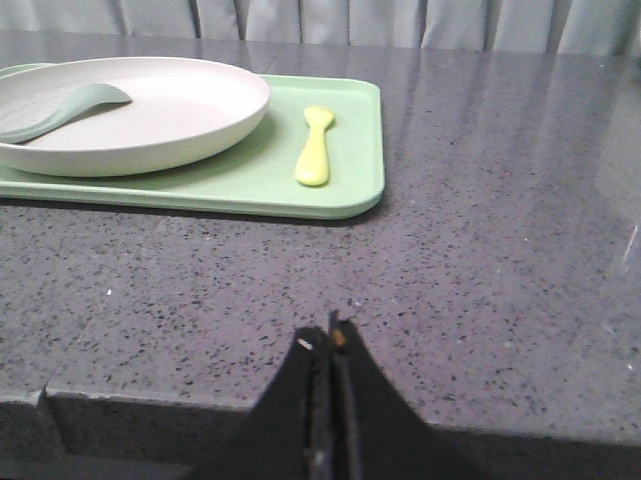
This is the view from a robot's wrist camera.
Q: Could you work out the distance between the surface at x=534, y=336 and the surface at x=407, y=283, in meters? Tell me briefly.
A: They're about 0.060 m apart.
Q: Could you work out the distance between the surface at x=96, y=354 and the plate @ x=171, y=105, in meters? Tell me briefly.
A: They're about 0.295 m apart.
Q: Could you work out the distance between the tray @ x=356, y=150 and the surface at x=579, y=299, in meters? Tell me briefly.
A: They're about 0.193 m apart.
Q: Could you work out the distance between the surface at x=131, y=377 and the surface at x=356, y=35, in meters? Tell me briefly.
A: They're about 0.637 m apart.
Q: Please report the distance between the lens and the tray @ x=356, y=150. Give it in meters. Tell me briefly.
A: Approximately 0.374 m.
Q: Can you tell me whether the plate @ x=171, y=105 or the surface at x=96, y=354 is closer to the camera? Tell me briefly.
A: The surface at x=96, y=354 is nearer.
